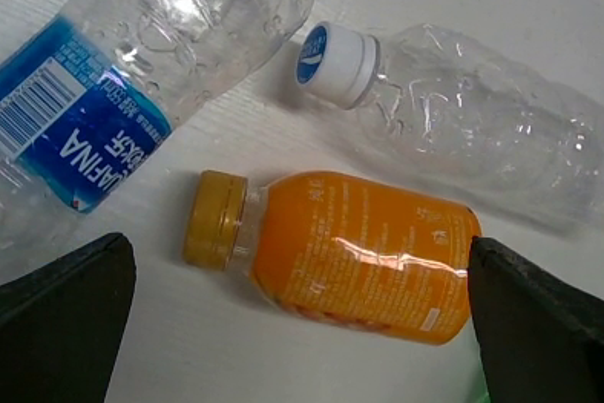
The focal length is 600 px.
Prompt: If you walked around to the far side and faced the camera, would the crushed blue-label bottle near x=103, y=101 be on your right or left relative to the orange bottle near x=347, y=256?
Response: right

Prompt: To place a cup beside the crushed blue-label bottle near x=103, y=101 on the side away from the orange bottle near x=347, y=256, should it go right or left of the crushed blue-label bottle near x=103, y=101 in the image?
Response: left

